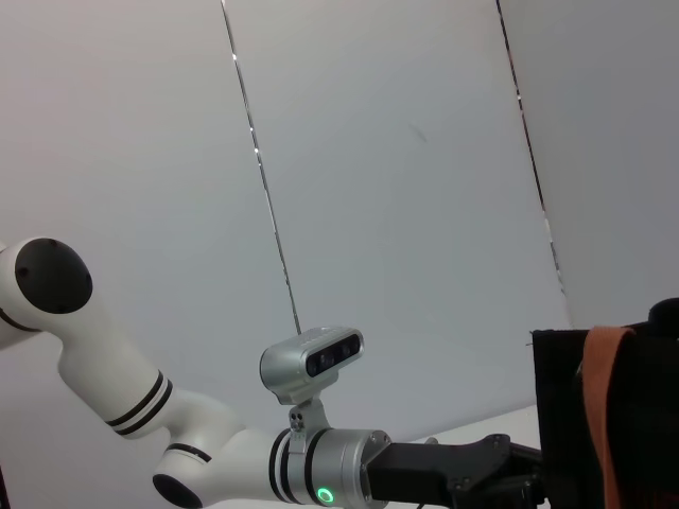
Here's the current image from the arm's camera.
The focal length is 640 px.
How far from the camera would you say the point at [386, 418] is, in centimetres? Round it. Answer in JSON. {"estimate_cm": 92}
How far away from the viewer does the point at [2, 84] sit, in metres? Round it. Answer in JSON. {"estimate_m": 0.81}
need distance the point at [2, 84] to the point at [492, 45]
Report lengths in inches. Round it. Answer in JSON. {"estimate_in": 27}
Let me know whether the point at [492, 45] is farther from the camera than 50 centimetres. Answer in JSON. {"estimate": true}
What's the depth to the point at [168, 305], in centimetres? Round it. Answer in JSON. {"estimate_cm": 85}
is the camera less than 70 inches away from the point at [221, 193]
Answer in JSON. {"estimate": true}
